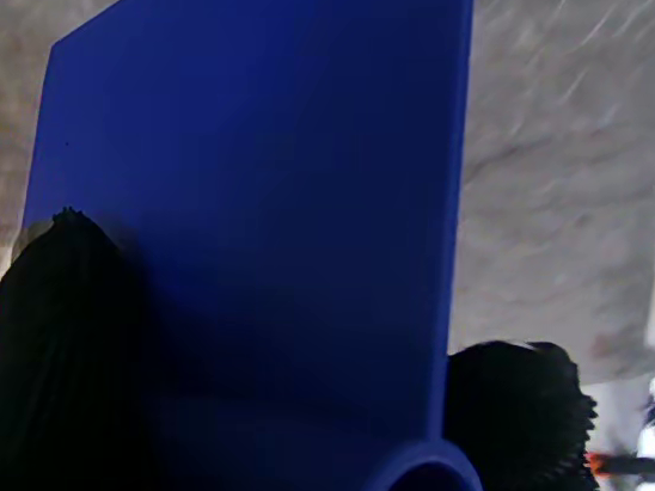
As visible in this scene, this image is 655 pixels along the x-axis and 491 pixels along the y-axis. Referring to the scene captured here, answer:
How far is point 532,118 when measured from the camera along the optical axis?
0.244 metres

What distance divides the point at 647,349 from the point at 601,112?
0.941ft

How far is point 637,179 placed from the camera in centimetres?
27.1

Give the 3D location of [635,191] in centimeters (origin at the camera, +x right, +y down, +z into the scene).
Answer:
(12.0, -2.0, 27.9)

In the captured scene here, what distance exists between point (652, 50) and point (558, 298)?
0.716 feet

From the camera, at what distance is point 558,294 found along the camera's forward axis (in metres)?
0.398

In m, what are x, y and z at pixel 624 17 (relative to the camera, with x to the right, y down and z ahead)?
(0.079, -0.061, 0.195)

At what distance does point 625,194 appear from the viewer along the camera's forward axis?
0.282 metres

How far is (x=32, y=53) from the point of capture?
249mm

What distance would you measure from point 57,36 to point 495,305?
1.011ft

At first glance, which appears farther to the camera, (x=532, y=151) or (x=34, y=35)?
(x=532, y=151)

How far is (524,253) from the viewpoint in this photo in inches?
13.82

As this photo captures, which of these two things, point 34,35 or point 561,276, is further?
point 561,276

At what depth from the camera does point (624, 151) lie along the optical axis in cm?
25.3

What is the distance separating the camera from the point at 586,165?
0.871 ft

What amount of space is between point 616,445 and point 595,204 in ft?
1.328

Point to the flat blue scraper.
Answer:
(269, 164)

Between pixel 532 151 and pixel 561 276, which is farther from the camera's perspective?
pixel 561 276
